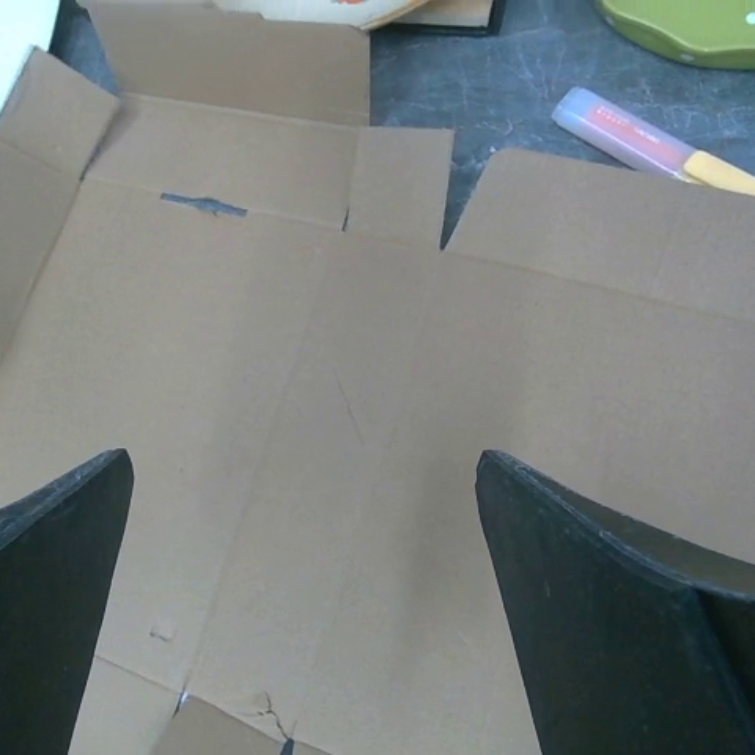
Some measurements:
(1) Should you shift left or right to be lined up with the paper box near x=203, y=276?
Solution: left
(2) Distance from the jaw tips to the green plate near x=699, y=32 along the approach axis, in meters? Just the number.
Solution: 0.275
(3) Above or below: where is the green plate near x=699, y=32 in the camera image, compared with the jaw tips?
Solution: above
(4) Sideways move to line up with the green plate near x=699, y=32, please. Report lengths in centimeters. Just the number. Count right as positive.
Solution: 21.5
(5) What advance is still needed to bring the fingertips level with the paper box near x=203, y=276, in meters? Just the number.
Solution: 0.200
